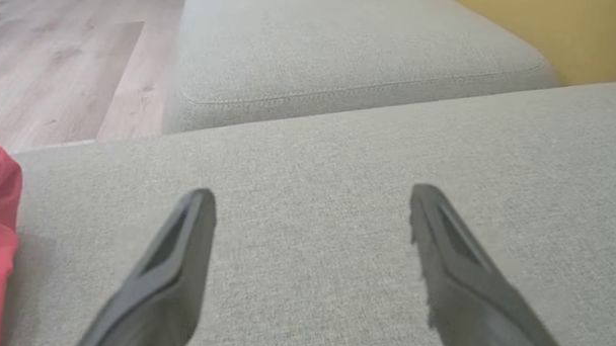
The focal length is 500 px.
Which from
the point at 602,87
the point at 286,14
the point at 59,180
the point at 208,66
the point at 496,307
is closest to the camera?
the point at 496,307

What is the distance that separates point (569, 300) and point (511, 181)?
0.11 meters

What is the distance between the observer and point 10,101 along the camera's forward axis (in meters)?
1.55

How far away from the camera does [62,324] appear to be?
0.27 meters

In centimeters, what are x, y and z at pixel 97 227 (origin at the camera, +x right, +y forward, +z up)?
(-14.2, 33.6, -3.7)

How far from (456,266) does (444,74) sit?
0.62 metres

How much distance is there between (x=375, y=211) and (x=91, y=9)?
8.983ft

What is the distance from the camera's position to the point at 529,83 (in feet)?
2.24

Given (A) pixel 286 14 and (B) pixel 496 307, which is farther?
(A) pixel 286 14

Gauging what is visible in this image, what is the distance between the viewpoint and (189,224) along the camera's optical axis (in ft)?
0.30

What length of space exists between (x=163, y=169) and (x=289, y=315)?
19.5 centimetres

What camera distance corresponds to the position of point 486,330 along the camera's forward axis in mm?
73

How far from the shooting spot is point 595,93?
49.1 cm

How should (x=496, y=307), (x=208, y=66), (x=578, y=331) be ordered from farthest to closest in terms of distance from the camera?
(x=208, y=66) > (x=578, y=331) > (x=496, y=307)

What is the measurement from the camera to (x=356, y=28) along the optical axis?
74.9cm

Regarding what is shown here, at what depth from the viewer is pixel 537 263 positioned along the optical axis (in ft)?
0.91

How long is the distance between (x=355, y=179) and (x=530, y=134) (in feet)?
0.53

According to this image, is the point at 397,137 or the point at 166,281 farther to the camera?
the point at 397,137

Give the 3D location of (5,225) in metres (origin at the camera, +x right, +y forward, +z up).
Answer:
(-0.187, 0.305, -0.032)

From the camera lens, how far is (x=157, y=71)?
174.9 centimetres

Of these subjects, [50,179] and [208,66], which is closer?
[50,179]

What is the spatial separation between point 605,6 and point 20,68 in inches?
75.42

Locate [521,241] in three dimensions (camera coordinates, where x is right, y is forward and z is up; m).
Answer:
(0.127, 0.294, -0.041)
